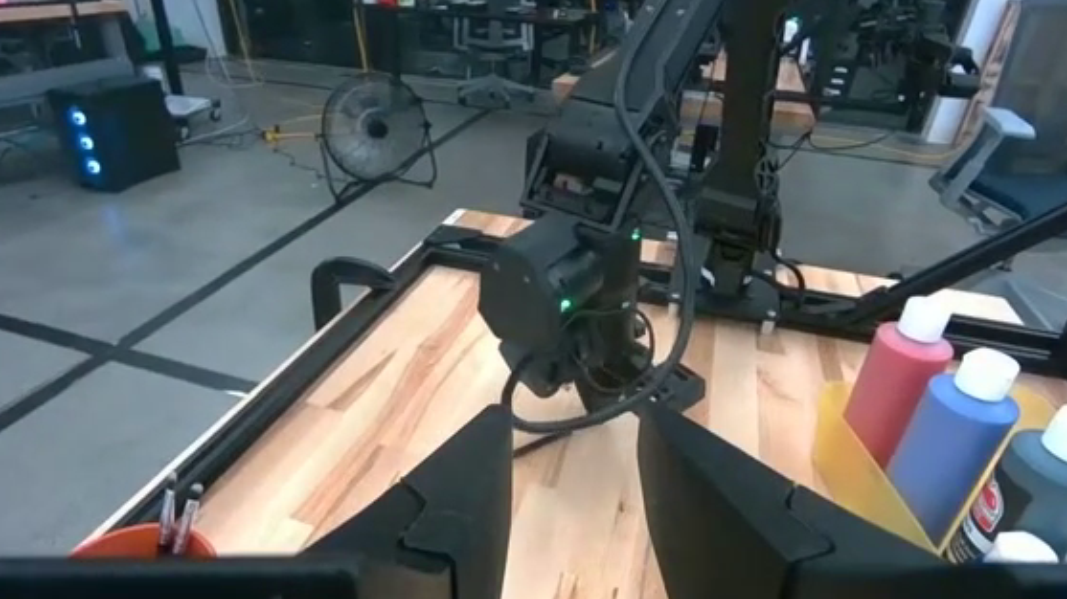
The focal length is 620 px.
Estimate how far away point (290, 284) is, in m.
2.470
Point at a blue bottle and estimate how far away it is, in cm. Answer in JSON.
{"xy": [968, 414], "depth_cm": 36.8}
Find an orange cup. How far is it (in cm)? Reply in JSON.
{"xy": [129, 542], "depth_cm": 30.0}
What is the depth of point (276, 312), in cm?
228.2
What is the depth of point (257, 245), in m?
2.742
